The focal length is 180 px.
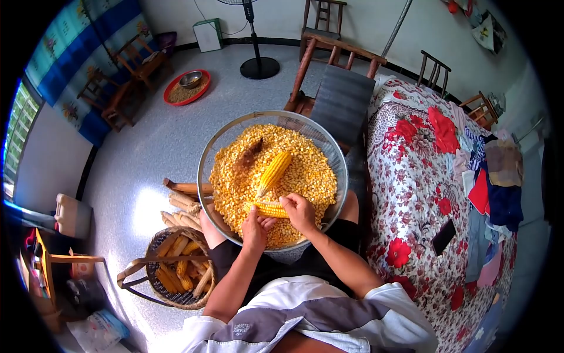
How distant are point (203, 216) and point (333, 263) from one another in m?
0.436

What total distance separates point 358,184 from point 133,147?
1.799 meters

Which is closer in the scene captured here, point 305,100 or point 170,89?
point 305,100

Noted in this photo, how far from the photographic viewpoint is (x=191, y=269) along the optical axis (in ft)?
2.385

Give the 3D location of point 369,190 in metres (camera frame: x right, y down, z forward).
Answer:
(0.441, 0.068, 0.832)

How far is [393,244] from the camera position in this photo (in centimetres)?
53.0

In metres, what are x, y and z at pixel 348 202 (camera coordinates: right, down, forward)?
(0.225, 0.089, 0.585)

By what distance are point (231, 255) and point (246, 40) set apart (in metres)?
2.133

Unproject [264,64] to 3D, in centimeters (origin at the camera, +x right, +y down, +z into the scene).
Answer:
(-16.0, -105.9, 147.3)

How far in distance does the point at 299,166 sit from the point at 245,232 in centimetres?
29.5

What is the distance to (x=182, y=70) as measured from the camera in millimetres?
1530

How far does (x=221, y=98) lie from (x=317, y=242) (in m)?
1.326

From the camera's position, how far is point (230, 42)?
166.7 cm

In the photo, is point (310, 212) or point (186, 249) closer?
point (310, 212)

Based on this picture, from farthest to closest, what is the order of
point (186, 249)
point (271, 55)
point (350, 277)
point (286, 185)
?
1. point (271, 55)
2. point (186, 249)
3. point (286, 185)
4. point (350, 277)

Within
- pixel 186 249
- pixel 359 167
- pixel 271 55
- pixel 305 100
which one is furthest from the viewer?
pixel 271 55

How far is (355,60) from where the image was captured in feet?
5.312

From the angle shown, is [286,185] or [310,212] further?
[286,185]

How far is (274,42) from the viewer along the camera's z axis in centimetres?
154.5

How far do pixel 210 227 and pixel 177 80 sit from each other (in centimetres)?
159.8

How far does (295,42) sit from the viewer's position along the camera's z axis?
1.478 metres

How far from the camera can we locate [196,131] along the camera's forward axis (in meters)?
1.197

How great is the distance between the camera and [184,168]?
1.098m
